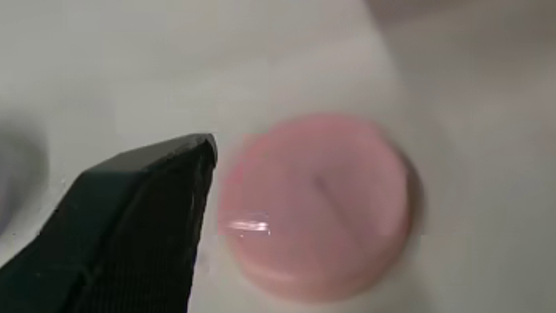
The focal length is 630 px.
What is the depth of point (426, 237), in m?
0.183
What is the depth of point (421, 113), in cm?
21.1
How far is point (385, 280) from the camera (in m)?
0.176
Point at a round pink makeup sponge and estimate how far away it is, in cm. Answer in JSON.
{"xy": [315, 191], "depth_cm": 17.9}
